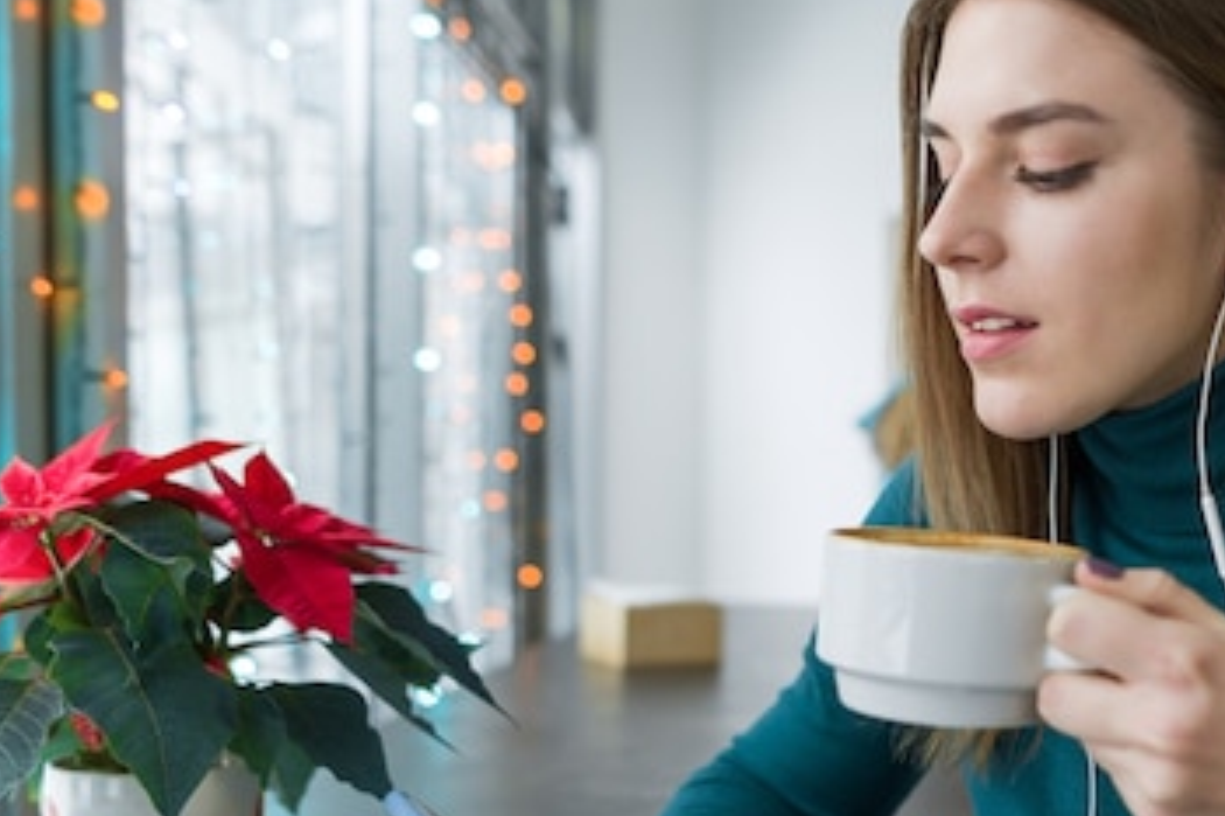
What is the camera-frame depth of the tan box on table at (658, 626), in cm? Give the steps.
Opposite edges: (578, 621), (722, 637)
Real size across the line of sight ≈ 20.4 cm
Size in pixels = sqrt((722 - 578)^2 + (637 - 621)^2) = 145 px
Focal length ≈ 1610 px
Depth = focal length * real size / size in pixels = 1610 * 20.4 / 145 = 226.5 cm
